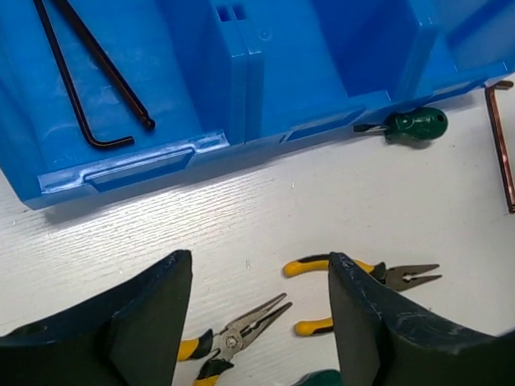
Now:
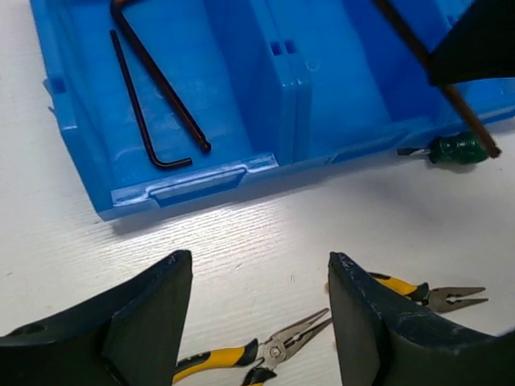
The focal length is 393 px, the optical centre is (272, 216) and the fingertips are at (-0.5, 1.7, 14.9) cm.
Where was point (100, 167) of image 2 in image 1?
[22, 148]
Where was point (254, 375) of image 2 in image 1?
[210, 367]
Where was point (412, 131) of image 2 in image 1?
[369, 107]
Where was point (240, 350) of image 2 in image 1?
[194, 342]
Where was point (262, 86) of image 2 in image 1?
[209, 56]
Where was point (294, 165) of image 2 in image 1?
[246, 144]
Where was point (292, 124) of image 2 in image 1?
[243, 100]
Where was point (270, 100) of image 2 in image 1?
[219, 72]
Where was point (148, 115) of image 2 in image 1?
[81, 88]
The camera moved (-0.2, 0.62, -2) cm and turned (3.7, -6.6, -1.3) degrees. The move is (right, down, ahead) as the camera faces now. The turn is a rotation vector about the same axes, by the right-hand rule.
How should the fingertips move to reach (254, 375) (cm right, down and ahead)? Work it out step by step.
Match in image 1: (210, 367)
Lens distortion: small
Corrected for the turn = (210, 367) rotated by (-3.7, 6.6, 1.3) degrees = (251, 394)
Disparity in y = 394 - 375 = 19 px
Pixels from centre = 394 - 216 = 178 px
Depth = (focal length * move down - pixels from centre * move ahead) / disparity = (393 * 0.62 - 178 * (-2)) / 19 = (243.66 - (-356)) / 19 = 599.66 / 19 = 31.6 cm
Right of the camera = (x - centre x) * depth / focal length = (254 - 272) * 31.6 / 393 = -1.4 cm
Down from the camera = (y - centre y) * depth / focal length = (375 - 216) * 31.6 / 393 = 12.8 cm
From the fingertips = (right, down, depth) - fingertips = (-1.4, 12.8, 31.6) - (-0.5, 1.7, 14.9) = (-0.9, 11.1, 16.7) cm
Between the fingers? no
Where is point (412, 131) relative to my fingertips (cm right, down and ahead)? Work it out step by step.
Match in image 1: (369, 107)
Lens distortion: small
Corrected for the turn = (369, 107) rotated by (-3.7, 6.6, 1.3) degrees = (419, 133)
Disparity in x = 419 - 412 = 7 px, too small to triangulate
Depth ≈ 34.5 cm
Right of the camera = (x - centre x) * depth / focal length = (412 - 272) * 34.5 / 393 = 12.3 cm
Down from the camera = (y - centre y) * depth / focal length = (131 - 216) * 34.5 / 393 = -7.5 cm
From the fingertips = (right, down, depth) - fingertips = (12.3, -7.5, 34.5) - (-0.5, 1.7, 14.9) = (12.8, -9.2, 19.6) cm
Between the fingers? no
